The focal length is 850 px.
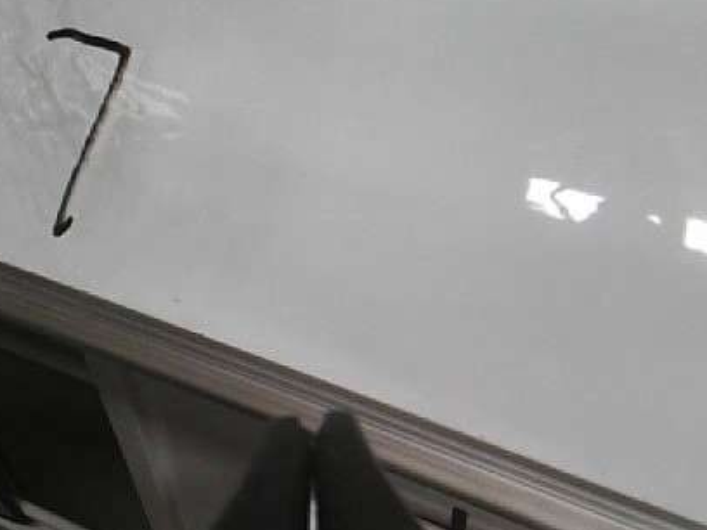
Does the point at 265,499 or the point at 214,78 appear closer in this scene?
the point at 265,499

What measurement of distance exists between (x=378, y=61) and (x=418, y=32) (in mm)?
15

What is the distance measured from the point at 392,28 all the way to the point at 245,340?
4.47 inches

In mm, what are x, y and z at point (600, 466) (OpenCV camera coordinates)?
(73, 60, 257)

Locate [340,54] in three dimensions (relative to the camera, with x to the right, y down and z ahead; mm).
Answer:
(-4, -66, 266)

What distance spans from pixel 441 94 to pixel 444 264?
0.052 meters

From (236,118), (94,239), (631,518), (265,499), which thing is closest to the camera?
(265,499)

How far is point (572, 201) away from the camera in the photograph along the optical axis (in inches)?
9.85

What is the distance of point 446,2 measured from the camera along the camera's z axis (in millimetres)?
254

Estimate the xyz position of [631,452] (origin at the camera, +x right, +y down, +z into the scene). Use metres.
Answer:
(0.081, 0.055, 0.254)

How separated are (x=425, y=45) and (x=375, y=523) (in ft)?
0.646

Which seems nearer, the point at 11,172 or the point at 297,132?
the point at 297,132

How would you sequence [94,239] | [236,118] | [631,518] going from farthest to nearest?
[94,239], [236,118], [631,518]

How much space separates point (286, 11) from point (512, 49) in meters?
0.073

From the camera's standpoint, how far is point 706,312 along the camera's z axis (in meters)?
0.243

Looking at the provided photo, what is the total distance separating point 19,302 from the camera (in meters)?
0.313

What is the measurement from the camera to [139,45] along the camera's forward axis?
0.287m

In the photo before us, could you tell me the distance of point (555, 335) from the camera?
0.841 feet

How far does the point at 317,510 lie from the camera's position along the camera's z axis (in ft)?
0.292

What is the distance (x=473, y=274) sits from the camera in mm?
262

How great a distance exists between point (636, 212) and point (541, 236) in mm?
27

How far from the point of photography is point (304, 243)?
277mm
